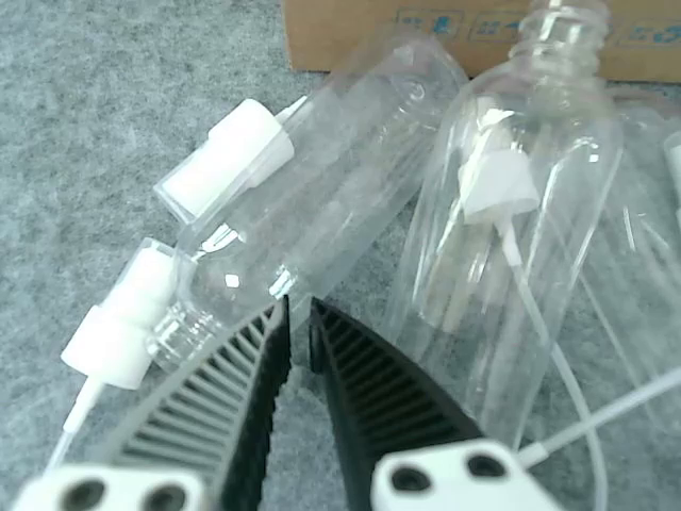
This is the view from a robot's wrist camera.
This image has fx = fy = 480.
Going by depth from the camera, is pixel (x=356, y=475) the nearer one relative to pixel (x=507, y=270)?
yes
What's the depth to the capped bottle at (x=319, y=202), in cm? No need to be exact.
About 16 centimeters.
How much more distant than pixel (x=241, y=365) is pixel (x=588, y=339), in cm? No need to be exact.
The gap is 5 centimeters.
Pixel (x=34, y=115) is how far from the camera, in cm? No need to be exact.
19 centimeters, roughly.
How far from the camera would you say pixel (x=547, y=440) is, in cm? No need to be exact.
Roughly 15 centimeters.
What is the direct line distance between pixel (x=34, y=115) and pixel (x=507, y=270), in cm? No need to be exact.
About 19 centimeters, straight-line.
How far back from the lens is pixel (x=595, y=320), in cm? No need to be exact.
About 16 centimeters.
